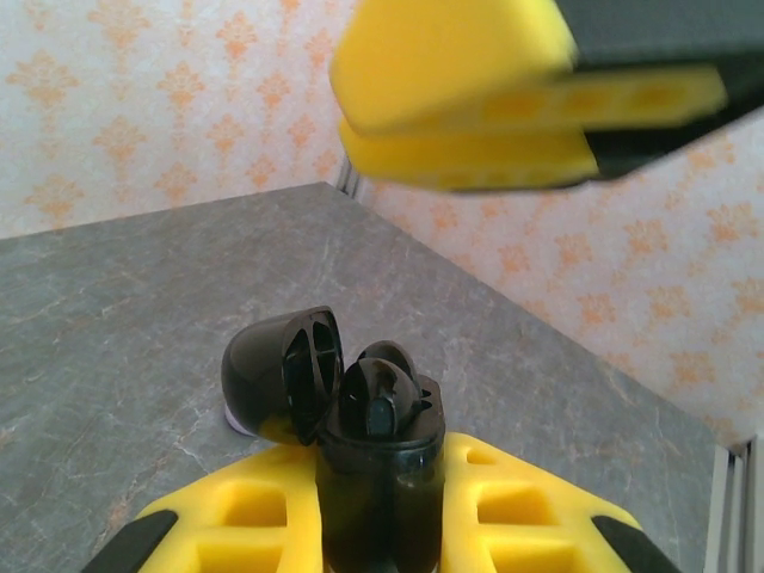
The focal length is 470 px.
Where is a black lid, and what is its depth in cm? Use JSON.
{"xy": [282, 364], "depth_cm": 6.7}
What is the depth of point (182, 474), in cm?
34.3
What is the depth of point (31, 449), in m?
0.326
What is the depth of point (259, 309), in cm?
51.8
